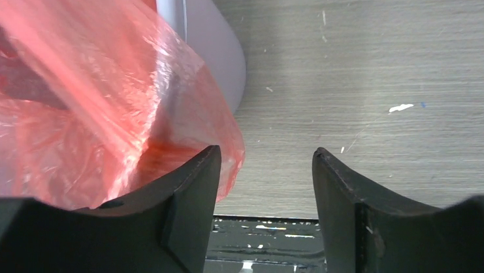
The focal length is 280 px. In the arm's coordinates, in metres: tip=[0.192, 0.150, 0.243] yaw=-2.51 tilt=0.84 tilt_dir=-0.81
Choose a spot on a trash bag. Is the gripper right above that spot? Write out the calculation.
Trash bag: at (113, 109)
Spot straight below the gripper: (292, 126)
Gap right in the picture ≈ -0.055 m
Gap up in the picture ≈ 0.024 m
Picture right, in the arm's axes = (cos(yaw), sin(yaw)) = (cos(-2.51), sin(-2.51)) = (-0.807, -0.590)
Picture up, in the arm's axes = (-sin(yaw), cos(yaw)) = (0.590, -0.807)
Move = gap right × picture right + gap up × picture up = -0.055 × (-0.807, -0.590) + 0.024 × (0.590, -0.807) = (0.059, 0.013) m
Goal = tip + move = (0.192, 0.150) + (0.059, 0.013) = (0.251, 0.163) m
Distance to move = √(0.059² + 0.013²) = 0.060 m
Lined up (within 0.02 m)? 0.060 ≥ 0.02, so no
